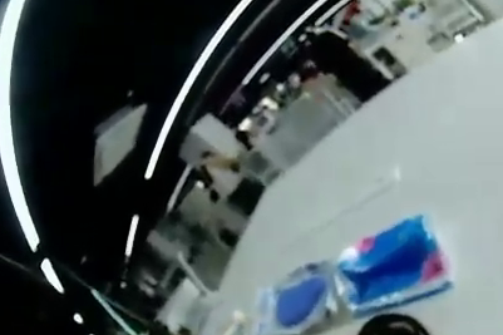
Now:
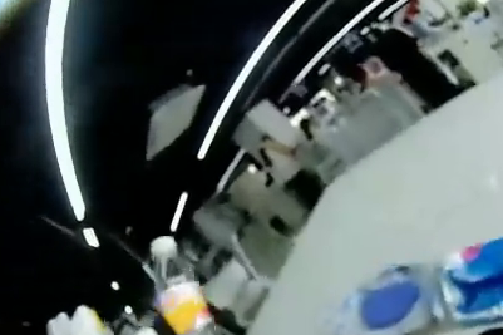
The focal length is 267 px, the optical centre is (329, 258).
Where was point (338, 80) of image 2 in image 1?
[279, 87]
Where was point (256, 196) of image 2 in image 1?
[205, 211]
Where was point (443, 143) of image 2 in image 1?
[358, 141]
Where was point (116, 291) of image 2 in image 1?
[80, 325]
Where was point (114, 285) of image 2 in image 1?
[77, 318]
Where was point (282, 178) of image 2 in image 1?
[226, 192]
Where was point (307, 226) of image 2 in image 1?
[244, 237]
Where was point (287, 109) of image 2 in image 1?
[231, 121]
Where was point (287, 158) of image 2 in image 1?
[228, 171]
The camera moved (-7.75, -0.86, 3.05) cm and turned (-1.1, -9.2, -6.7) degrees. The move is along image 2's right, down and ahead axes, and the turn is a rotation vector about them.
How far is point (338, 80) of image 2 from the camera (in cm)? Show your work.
Match in image 1: (279, 87)
Lens distortion: too large to triangulate
Estimated depth ≈ 298.5 cm
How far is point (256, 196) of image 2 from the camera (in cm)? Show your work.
Match in image 1: (205, 211)
Lens distortion: too large to triangulate
Estimated depth ≈ 455.1 cm
